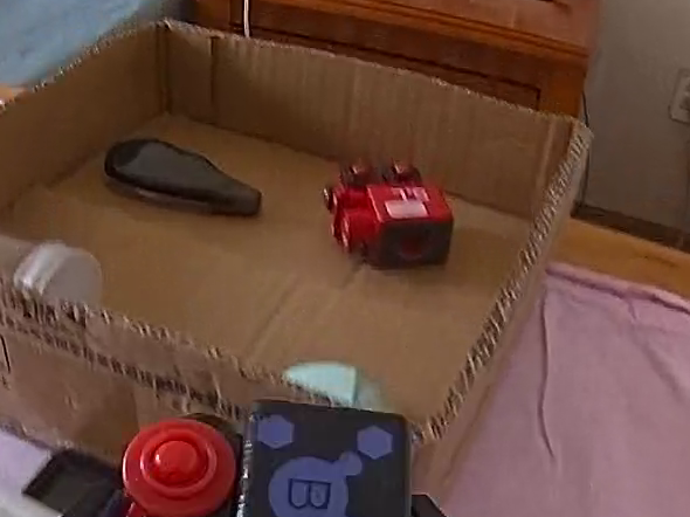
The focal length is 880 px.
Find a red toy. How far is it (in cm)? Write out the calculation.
Pixel: (391, 220)
Edge pixels: (332, 215), (452, 215)
Apparent size = 452 − 332 = 120 px
Physical size ≈ 5.6 cm
Distance = focal length × physical size ÷ apparent size = 880 × 5.6 ÷ 120 = 41.1 cm
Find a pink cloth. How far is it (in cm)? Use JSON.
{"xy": [637, 436], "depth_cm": 34.2}
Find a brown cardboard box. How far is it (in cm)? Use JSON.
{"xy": [215, 304], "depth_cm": 37.9}
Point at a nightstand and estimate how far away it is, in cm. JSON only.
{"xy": [442, 20], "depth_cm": 91.6}
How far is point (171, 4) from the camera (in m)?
1.01
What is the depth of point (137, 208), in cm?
43.7
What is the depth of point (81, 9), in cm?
94.1
